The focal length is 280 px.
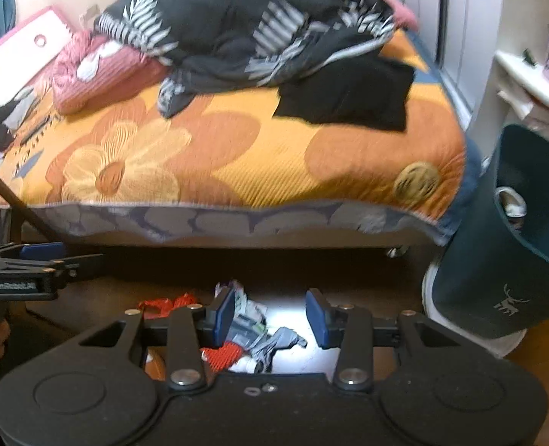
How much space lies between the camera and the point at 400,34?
56.4 cm

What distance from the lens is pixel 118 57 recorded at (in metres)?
0.548

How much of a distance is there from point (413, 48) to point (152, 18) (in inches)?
24.74

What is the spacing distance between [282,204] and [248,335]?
329 millimetres

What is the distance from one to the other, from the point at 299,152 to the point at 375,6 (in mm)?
377

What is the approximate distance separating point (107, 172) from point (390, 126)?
0.530 m

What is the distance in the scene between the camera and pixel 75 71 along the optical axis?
0.581 metres

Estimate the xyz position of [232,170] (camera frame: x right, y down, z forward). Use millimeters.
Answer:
(-64, -82, 432)

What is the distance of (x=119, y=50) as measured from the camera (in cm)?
54.2

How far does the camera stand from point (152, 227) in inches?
20.95

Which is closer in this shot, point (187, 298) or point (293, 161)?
point (293, 161)

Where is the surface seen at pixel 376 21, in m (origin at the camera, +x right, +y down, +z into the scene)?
(0.206, -0.408, 0.443)

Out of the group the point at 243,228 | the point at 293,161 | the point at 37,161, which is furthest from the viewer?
the point at 37,161

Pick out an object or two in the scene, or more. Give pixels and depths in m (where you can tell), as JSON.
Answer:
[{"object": "orange flowered bedspread", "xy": [238, 159], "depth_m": 0.436}, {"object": "dark teal plastic bin", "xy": [506, 273]}]

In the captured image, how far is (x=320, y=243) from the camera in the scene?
1.820ft

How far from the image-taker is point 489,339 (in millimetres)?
411

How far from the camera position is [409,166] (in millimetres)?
376

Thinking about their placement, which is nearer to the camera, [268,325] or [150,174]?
[150,174]
